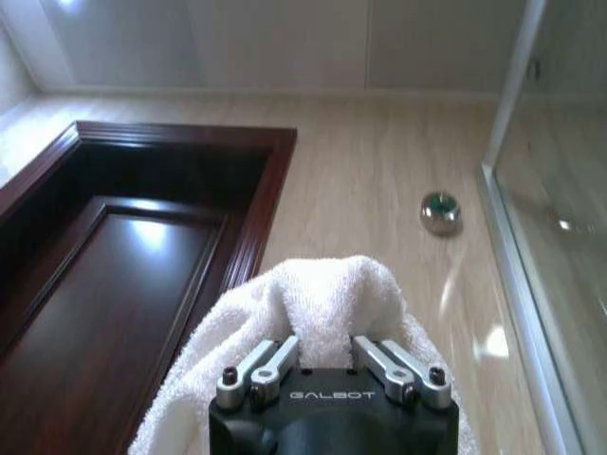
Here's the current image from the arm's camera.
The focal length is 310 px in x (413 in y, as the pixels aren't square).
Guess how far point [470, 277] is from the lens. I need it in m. 0.625 m
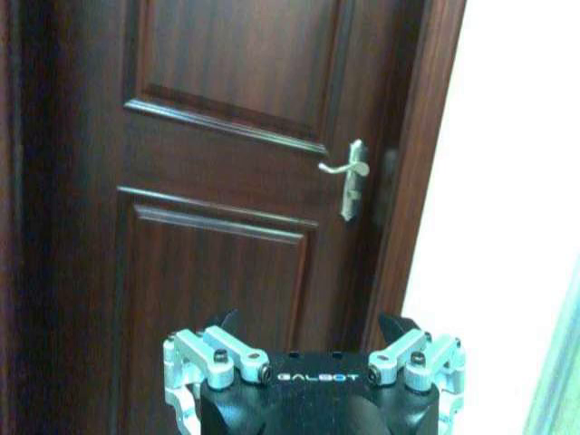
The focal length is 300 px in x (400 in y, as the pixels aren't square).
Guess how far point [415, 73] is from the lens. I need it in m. 0.631 m
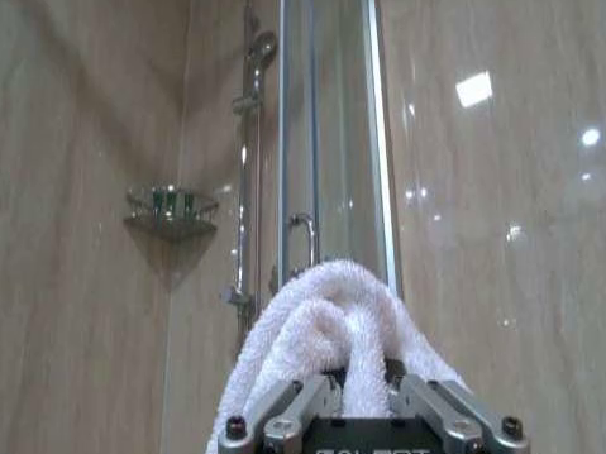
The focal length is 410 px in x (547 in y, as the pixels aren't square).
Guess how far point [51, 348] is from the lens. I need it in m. 1.175 m
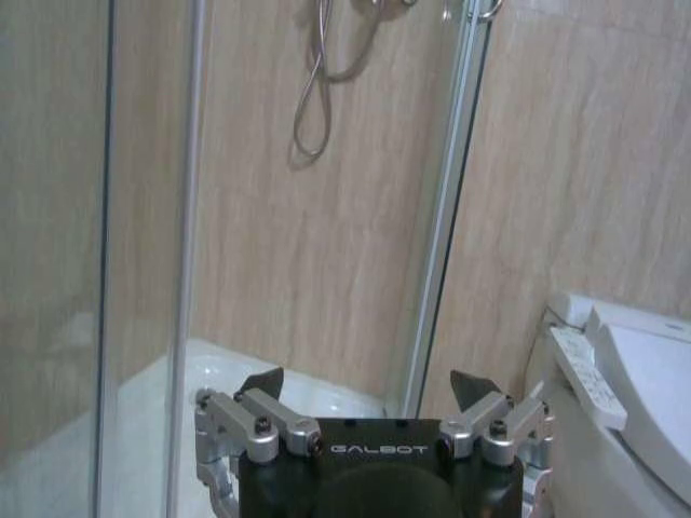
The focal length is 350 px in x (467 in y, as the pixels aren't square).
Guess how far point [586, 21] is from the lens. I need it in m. 1.080 m
